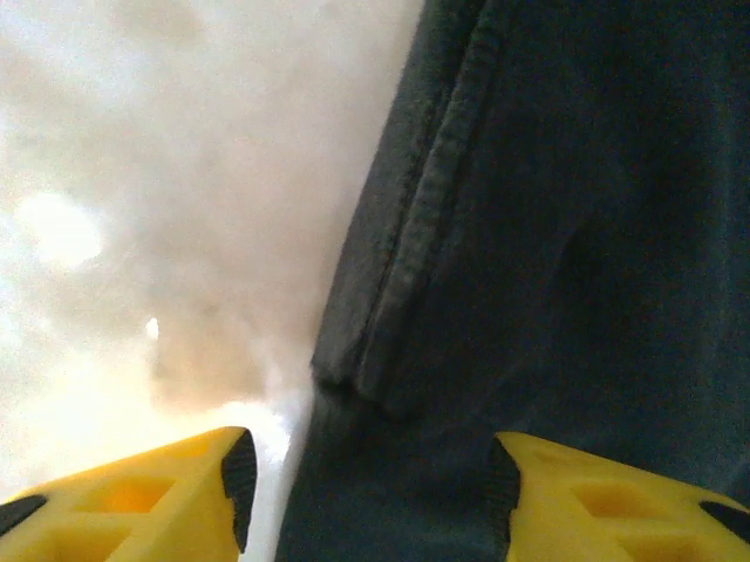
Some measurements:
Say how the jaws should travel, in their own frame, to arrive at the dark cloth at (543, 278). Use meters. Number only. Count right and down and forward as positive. 0.039, -0.027, 0.026
